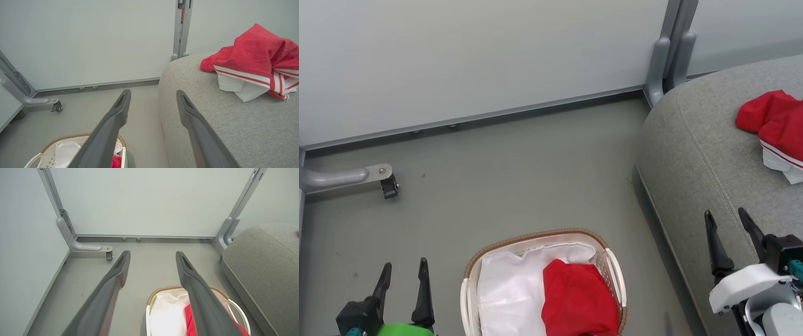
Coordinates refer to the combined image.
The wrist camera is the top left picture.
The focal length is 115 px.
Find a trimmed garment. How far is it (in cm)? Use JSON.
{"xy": [254, 51], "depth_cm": 17.8}
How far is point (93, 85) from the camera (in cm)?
76.6
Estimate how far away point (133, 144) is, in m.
0.511
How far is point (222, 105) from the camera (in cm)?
22.4
